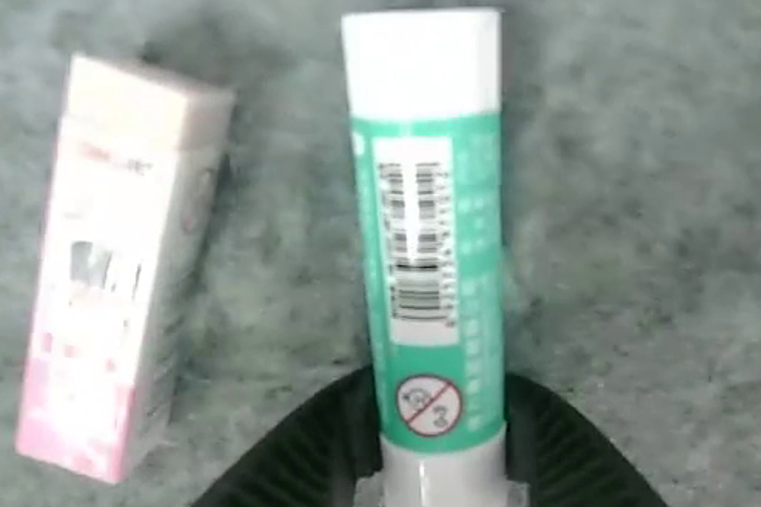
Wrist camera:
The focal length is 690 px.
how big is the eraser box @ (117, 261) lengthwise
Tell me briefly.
Maybe 6.0 cm.
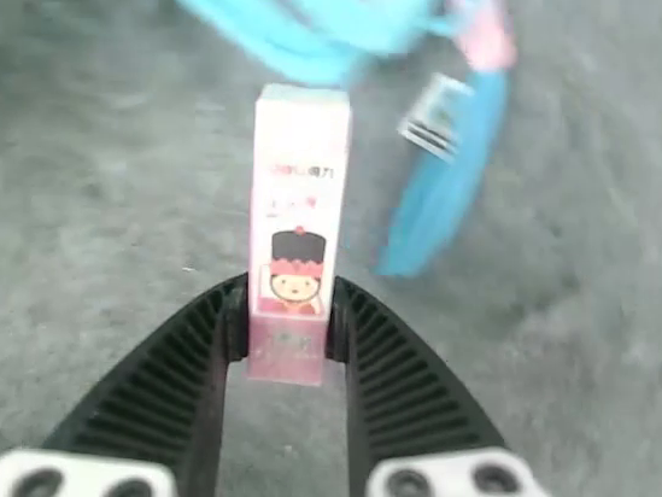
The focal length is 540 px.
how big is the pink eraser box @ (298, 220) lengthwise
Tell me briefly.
Maybe 6.6 cm.
